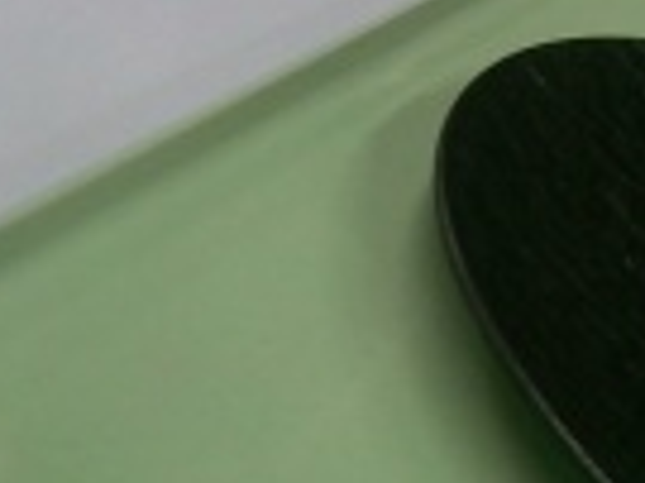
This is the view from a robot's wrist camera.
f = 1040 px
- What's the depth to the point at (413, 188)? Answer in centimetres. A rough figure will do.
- 28 centimetres
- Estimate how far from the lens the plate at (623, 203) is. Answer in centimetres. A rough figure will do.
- 28 centimetres
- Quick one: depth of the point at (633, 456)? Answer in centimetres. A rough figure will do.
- 21 centimetres
